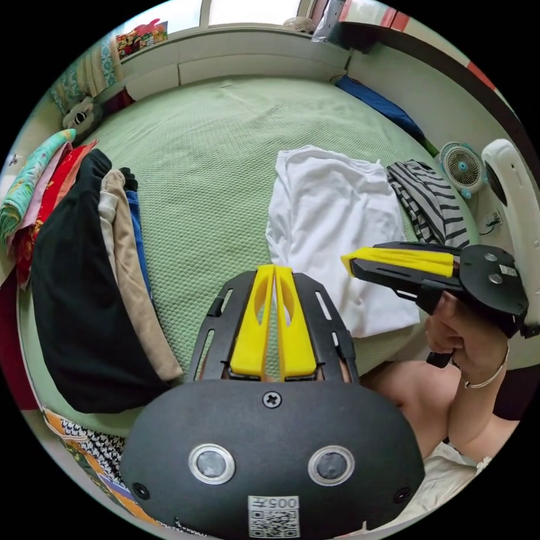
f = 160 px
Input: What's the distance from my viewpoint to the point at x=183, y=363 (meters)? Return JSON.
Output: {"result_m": 0.218}
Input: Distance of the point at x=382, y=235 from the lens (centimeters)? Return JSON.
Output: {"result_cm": 28.7}
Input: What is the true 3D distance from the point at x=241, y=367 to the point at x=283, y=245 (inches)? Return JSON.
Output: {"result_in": 9.2}
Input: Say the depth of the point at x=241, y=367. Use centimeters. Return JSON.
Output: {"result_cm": 6.1}
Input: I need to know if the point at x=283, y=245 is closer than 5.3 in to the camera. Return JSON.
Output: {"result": false}
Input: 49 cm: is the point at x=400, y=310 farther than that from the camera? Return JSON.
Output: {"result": false}
